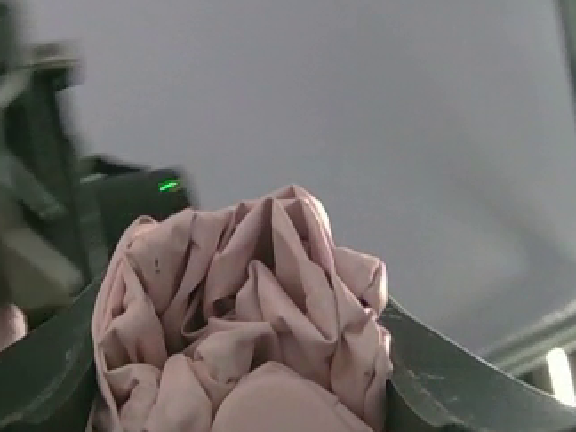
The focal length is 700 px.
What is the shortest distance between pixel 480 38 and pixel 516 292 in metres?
0.338

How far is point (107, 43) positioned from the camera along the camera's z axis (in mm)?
703

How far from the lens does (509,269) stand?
3.047 ft

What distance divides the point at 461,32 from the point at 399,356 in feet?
2.627

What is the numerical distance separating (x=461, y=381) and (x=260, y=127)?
0.706 m

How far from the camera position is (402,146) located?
838 mm

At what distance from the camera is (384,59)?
0.807 m

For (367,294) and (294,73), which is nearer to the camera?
(367,294)

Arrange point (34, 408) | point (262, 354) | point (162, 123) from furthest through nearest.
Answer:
1. point (162, 123)
2. point (262, 354)
3. point (34, 408)

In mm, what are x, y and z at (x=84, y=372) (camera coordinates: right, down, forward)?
(-25, 19, 85)

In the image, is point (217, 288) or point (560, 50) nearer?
point (217, 288)

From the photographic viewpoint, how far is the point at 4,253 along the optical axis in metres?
0.172

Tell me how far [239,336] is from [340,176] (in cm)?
73.6

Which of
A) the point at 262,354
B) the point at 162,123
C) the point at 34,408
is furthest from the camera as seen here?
the point at 162,123

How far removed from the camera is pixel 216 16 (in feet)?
2.405

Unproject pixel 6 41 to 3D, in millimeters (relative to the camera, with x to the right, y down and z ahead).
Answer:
(-89, -55, 210)

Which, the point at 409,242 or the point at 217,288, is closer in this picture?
the point at 217,288

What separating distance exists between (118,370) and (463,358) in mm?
45

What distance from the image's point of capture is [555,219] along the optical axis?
0.936 meters

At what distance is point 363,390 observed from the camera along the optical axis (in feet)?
0.288

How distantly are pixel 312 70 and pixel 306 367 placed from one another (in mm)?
715

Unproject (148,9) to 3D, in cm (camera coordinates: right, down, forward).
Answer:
(-14.7, -21.8, 70.9)

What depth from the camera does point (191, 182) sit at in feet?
2.511
